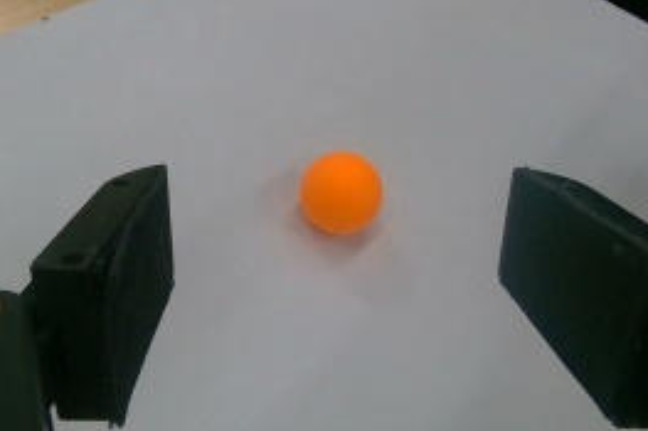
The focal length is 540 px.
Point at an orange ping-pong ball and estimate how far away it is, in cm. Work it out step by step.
Position in the image: (343, 190)
Opposite edges: (301, 194), (383, 194)
Size in pixels = 383 - 301 = 82 px
Actual size ≈ 3.8 cm
Distance = focal length × actual size / size in pixels = 540 × 3.8 / 82 = 25.0 cm
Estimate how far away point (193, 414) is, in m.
0.208
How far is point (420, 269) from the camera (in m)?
0.267
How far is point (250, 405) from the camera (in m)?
0.214
